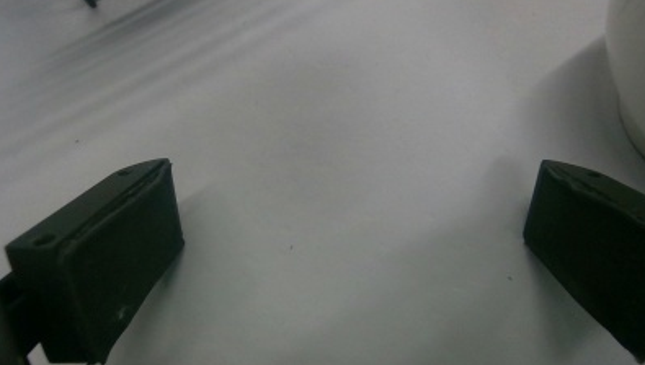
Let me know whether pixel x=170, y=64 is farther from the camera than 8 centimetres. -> yep
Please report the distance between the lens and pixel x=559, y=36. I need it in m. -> I'd say 0.122 metres.
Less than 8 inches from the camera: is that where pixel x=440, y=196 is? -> yep
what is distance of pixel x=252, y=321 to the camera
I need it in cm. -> Roughly 8.7 centimetres from the viewpoint.
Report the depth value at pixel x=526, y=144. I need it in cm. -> Pixel x=526, y=144 sits about 10.6 centimetres away.
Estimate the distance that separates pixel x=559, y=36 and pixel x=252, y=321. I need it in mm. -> Roughly 137 millimetres.
